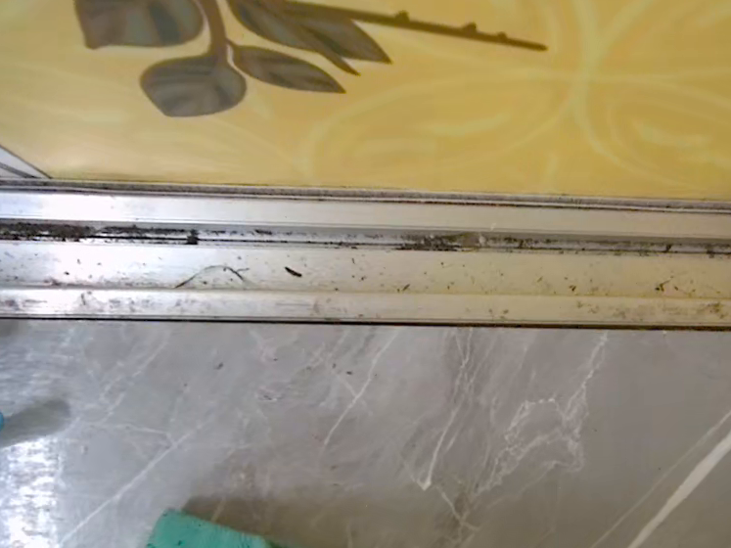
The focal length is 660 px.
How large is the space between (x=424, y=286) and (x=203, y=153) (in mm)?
91

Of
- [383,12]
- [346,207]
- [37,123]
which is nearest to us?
[383,12]

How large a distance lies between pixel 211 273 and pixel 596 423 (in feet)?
0.537

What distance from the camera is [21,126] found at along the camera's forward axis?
0.817 feet

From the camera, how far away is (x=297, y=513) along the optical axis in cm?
22.3

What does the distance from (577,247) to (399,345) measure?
0.104 m

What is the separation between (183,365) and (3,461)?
0.062m

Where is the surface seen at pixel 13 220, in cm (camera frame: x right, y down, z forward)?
(-13.2, -1.5, 30.6)

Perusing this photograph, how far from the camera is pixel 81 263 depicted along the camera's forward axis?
29.7cm

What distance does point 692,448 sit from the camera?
0.683ft

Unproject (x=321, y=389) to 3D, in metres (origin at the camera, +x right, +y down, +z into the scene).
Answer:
(-0.013, 0.038, 0.229)

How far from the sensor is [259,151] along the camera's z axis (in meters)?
0.251

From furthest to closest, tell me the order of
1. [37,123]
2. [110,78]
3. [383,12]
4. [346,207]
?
[346,207], [37,123], [110,78], [383,12]

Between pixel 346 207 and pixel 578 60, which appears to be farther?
pixel 346 207

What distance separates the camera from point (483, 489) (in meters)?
0.216

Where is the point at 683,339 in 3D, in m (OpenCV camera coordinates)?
(0.113, 0.021, 0.215)

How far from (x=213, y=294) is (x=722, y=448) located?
192 mm

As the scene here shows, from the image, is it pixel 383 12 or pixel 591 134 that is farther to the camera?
pixel 591 134

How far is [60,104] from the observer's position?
23.0cm

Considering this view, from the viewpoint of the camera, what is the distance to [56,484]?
0.235 metres

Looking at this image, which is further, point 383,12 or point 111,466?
point 111,466

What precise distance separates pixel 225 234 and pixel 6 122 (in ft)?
0.265

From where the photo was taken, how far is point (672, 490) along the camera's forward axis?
0.677 feet
